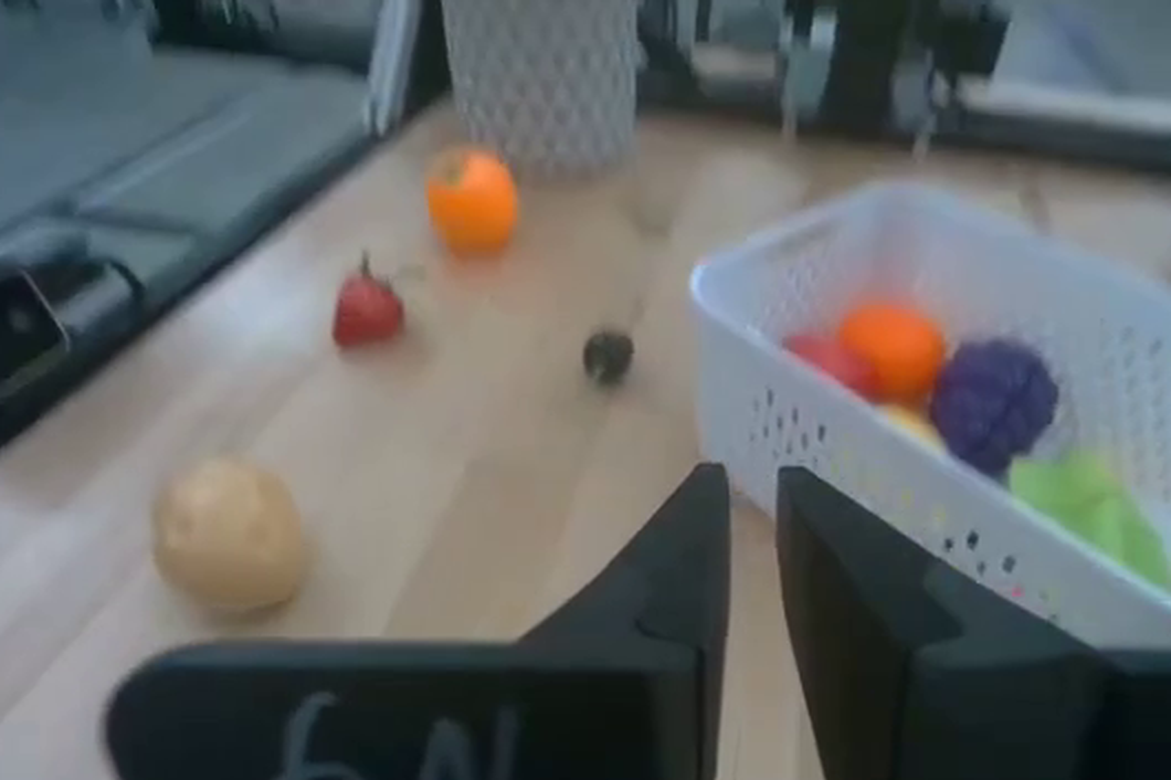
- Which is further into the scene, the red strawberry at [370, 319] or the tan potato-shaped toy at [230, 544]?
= red strawberry
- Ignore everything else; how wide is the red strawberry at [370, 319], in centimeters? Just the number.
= 3.7
